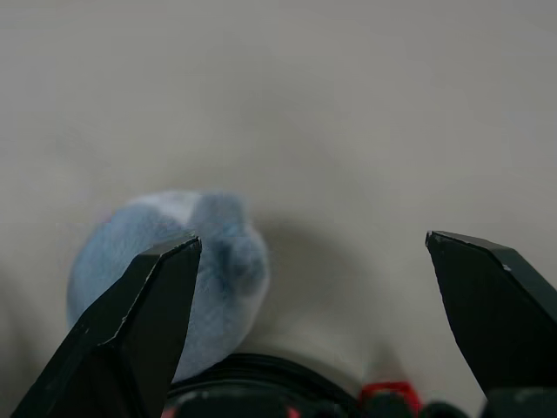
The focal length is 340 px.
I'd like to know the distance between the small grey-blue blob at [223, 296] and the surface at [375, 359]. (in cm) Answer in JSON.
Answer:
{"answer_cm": 8.1}
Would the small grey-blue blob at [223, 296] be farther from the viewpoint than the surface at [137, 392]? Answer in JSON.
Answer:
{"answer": true}
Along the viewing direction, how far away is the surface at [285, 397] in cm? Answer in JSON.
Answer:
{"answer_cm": 14.0}
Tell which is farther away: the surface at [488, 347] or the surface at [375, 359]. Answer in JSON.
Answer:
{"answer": "surface at [375, 359]"}
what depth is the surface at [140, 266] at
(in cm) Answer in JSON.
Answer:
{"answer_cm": 7.4}
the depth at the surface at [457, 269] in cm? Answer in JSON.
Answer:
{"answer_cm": 8.8}
